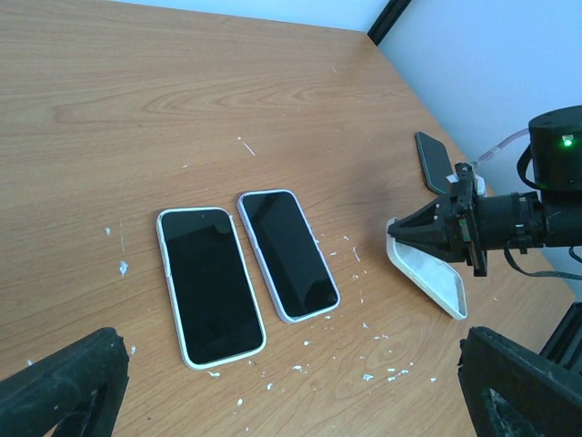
Q: How far in front of the tool tip does the white phone case at (285, 318) sit along the tool axis, ignoring sideways offset in mm?
A: Estimated 204 millimeters.
Q: From the jaws, how far left or right is the white phone case at (285, 318) in mm?
A: It's 6 millimeters left.
